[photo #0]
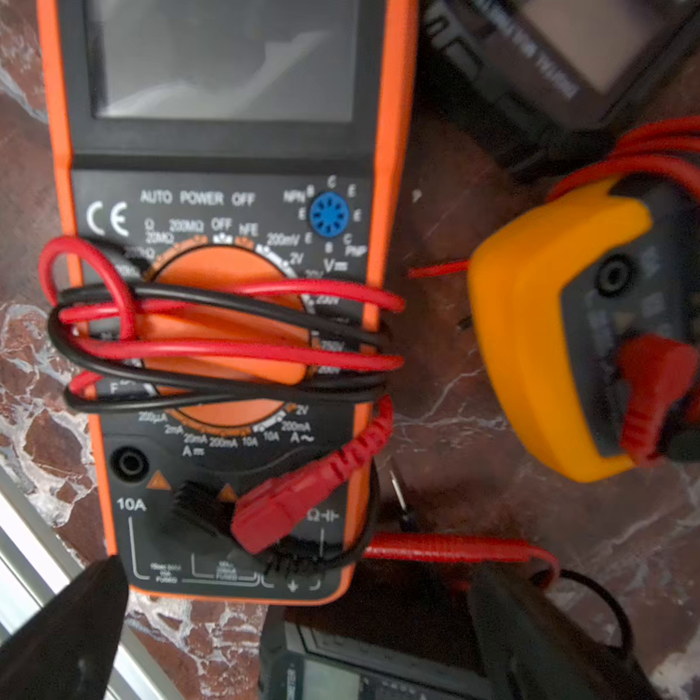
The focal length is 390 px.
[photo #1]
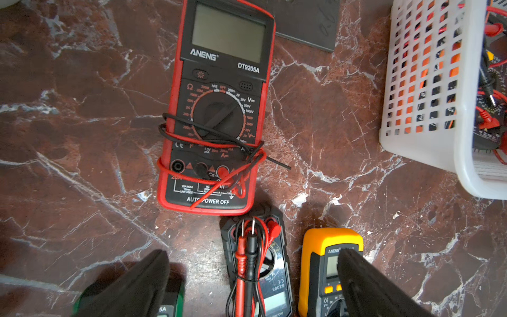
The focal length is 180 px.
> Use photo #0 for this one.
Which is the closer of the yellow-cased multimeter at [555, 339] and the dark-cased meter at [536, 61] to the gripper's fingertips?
the yellow-cased multimeter
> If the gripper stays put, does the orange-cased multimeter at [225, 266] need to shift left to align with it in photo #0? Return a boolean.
false
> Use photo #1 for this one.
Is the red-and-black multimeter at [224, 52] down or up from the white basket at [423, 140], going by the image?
up
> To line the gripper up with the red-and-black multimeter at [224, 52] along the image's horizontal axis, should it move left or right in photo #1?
left
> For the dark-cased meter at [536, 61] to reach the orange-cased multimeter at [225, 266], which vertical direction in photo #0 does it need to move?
down
